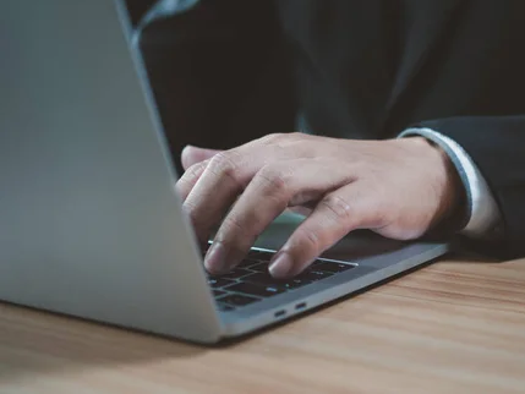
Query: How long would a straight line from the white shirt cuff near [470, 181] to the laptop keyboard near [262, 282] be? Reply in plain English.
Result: Looks like 17 centimeters.
